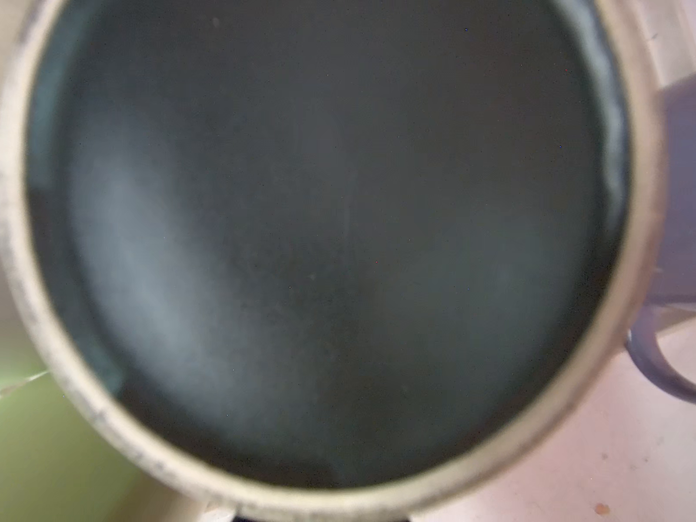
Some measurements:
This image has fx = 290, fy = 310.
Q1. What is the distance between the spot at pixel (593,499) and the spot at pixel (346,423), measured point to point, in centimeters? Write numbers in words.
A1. Twenty-one centimetres

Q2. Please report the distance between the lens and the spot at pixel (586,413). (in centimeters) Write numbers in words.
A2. Seventeen centimetres

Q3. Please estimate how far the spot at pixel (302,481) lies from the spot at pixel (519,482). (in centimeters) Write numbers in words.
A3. Eighteen centimetres

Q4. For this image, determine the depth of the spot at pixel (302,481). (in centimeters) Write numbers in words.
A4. Five centimetres

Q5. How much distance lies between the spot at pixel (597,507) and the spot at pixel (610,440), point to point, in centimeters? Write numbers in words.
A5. Three centimetres

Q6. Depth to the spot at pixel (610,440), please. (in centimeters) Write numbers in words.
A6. Eighteen centimetres

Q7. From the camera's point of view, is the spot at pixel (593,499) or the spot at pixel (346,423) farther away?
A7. The spot at pixel (593,499)

